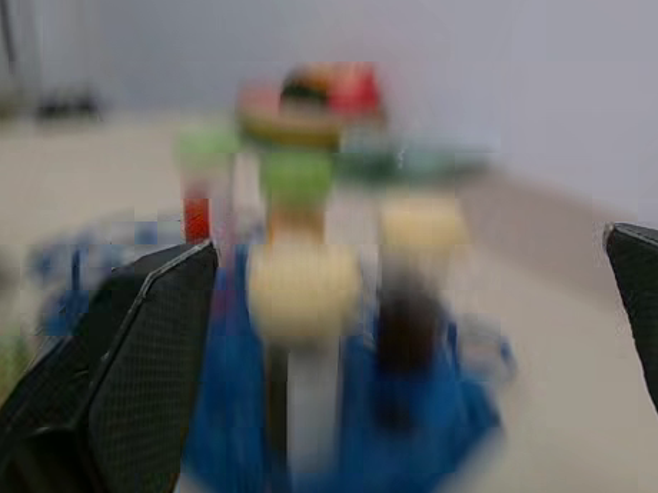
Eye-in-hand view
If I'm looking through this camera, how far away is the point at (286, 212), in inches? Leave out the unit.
10.1
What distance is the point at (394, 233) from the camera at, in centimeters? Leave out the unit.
22.0
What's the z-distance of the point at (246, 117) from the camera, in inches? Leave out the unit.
30.5
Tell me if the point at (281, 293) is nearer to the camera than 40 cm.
Yes.
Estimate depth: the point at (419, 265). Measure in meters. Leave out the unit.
0.221
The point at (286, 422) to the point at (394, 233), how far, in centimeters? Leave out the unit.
8.0
